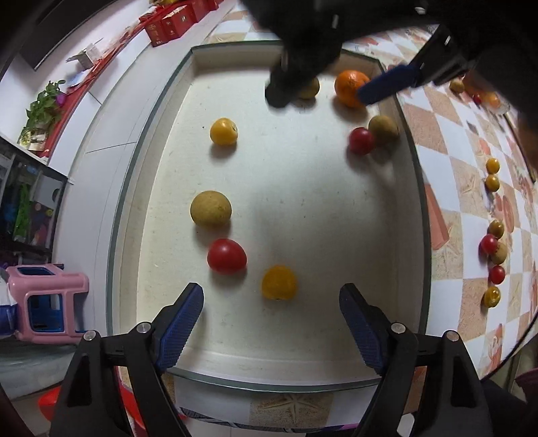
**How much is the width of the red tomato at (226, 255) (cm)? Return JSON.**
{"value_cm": 2.4}

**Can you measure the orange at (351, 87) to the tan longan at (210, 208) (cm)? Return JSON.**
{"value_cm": 15.4}

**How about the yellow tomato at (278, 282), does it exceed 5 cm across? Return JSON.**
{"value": false}

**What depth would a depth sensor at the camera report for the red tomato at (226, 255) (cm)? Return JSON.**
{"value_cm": 12.0}

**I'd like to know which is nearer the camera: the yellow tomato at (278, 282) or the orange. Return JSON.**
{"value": "yellow tomato"}

